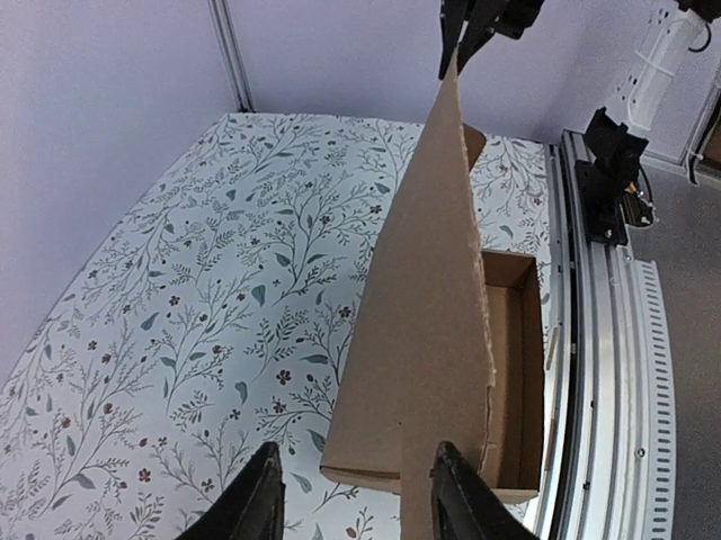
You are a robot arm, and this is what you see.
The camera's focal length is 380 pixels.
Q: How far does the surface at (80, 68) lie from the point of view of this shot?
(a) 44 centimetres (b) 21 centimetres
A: (a)
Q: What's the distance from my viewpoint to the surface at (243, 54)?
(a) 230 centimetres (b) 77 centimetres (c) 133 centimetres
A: (b)
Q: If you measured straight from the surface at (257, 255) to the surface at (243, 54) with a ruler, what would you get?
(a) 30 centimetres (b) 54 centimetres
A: (b)
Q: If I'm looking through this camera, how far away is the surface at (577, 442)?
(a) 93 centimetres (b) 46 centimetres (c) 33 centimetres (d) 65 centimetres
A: (c)
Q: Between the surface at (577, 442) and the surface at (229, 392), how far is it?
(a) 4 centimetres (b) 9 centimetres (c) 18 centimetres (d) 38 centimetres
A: (d)
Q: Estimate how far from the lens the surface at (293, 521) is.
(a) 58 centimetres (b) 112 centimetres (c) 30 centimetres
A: (c)
